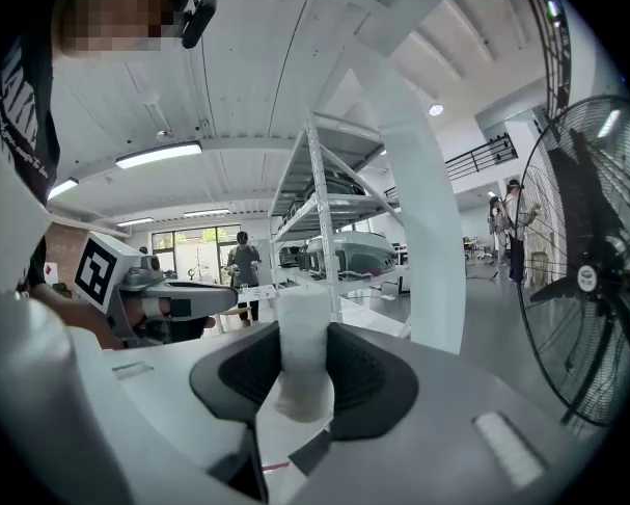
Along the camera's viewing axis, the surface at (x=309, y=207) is 0.7 m out.
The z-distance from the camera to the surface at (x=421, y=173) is 0.6 m.
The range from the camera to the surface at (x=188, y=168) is 2.0 m.
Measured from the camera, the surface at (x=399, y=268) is 0.9 m away.
